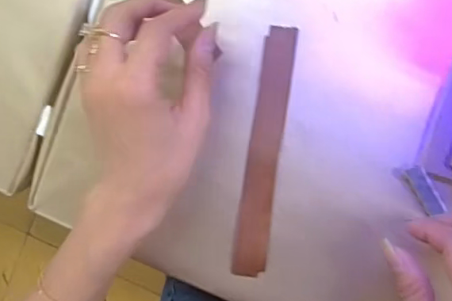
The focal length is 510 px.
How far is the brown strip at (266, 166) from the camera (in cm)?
35.6
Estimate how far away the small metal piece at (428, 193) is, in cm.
33.8
